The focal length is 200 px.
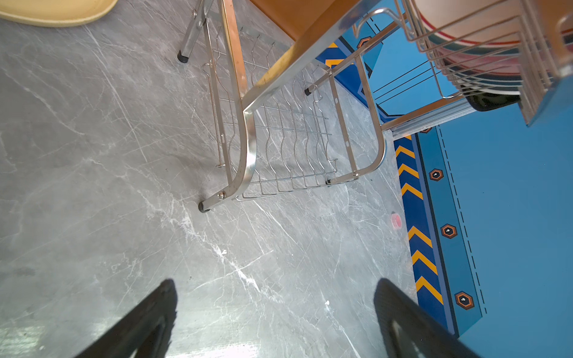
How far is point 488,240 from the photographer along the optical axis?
26.20 inches

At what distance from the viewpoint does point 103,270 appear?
0.689 ft

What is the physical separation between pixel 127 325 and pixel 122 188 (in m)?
0.225

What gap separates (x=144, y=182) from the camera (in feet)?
0.822

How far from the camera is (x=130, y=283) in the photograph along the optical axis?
0.728 ft

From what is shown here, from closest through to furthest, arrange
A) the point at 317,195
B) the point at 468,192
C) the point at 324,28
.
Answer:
1. the point at 324,28
2. the point at 317,195
3. the point at 468,192

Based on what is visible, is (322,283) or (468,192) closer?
(322,283)

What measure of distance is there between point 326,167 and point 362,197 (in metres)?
0.166

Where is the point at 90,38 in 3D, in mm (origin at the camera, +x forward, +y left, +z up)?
(242, 247, 166)

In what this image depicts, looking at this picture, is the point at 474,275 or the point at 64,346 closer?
the point at 64,346

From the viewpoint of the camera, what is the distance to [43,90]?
0.673ft

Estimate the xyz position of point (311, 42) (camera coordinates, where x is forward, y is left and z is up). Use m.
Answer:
(0.125, -0.015, 0.079)

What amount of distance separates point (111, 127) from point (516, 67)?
16.44 inches

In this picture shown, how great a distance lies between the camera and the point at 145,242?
9.43 inches

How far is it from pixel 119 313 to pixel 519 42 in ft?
1.411

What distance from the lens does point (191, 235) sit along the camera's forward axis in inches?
10.82

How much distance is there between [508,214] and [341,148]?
0.548m

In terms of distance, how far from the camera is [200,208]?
29.0 cm

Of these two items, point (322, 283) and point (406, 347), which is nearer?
point (406, 347)

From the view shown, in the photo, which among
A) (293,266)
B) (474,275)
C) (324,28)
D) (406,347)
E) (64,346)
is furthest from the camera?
(474,275)

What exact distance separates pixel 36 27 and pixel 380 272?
2.510 ft

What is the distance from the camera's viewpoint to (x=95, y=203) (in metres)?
0.216

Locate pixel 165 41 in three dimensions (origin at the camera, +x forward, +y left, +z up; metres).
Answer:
(0.307, 0.190, 0.202)
